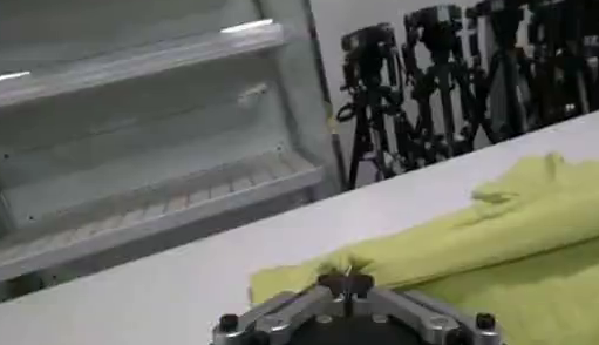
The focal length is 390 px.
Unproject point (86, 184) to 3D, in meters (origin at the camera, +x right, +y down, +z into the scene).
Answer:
(-0.671, 0.040, 1.254)

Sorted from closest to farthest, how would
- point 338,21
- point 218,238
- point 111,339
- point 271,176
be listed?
point 111,339
point 218,238
point 271,176
point 338,21

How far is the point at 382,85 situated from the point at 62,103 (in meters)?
0.961

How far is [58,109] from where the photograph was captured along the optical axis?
47.55 inches

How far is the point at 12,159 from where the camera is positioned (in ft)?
3.922

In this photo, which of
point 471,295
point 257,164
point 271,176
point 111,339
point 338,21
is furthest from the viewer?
point 338,21

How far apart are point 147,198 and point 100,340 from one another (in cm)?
83.0

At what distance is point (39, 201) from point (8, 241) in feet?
0.593

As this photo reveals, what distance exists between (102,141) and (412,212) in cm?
109.5

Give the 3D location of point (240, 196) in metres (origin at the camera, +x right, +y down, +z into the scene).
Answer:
(-0.145, 0.061, 0.981)

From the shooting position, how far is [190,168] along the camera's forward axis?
1.330 meters

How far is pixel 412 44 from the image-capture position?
1.174 meters

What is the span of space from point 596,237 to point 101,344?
452 mm

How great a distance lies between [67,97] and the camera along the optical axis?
1.209 meters

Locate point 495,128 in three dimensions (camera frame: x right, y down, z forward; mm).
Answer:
(764, -171, 1467)

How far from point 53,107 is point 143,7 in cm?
40.9

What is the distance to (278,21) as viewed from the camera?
1.086m

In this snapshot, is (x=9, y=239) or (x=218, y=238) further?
(x=9, y=239)

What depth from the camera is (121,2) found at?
1.230 m

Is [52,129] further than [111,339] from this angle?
Yes

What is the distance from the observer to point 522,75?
1369 mm

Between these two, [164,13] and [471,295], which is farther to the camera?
[164,13]

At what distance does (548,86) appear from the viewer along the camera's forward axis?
125.6 centimetres
